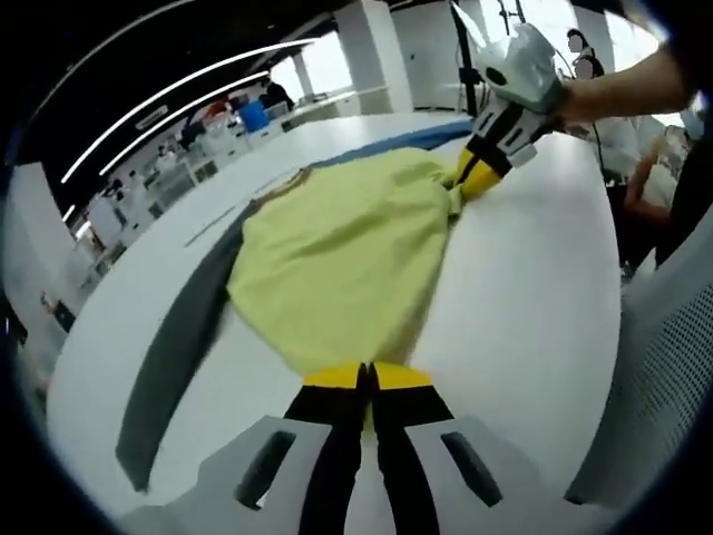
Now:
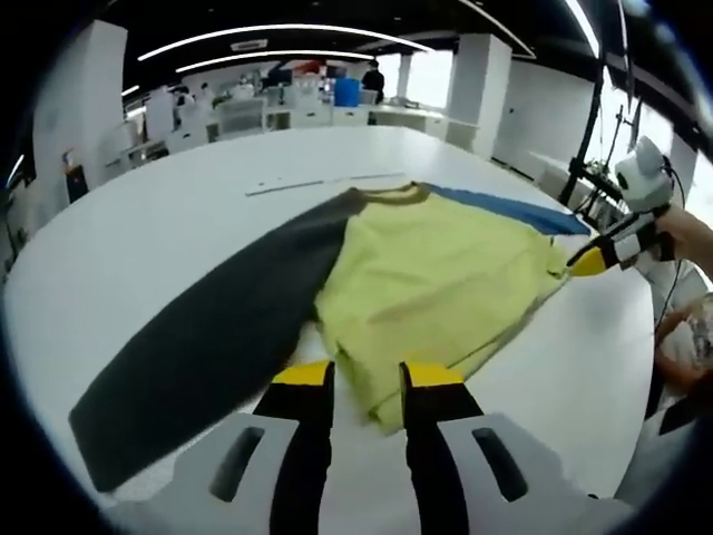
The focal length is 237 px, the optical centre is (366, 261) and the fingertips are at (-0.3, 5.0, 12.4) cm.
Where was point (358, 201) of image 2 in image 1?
[255, 207]
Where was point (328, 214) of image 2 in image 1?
[234, 228]
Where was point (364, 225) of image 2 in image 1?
[255, 221]
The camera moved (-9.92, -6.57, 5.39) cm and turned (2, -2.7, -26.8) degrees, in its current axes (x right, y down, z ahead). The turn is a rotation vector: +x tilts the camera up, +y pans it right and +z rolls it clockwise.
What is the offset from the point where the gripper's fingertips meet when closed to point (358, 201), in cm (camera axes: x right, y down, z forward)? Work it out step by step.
Same point in image 1: (255, 207)
Lens distortion: too large to triangulate
Depth by eye: about 31.6 cm
Right of the camera: about -1.2 cm
Down from the camera: about -8.2 cm
Offset = (right, down, depth) - fingertips = (-1.2, -8.2, 31.6) - (-0.3, 5.0, 12.4) = (-0.9, -13.2, 19.2) cm
Between the fingers? no
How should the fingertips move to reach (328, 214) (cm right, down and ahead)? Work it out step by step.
Same point in image 1: (234, 228)
Lens distortion: too large to triangulate
Depth by eye: about 28.4 cm
Right of the camera: about -4.8 cm
Down from the camera: about -5.7 cm
Offset = (right, down, depth) - fingertips = (-4.8, -5.7, 28.4) - (-0.3, 5.0, 12.4) = (-4.5, -10.7, 16.0) cm
Between the fingers? no
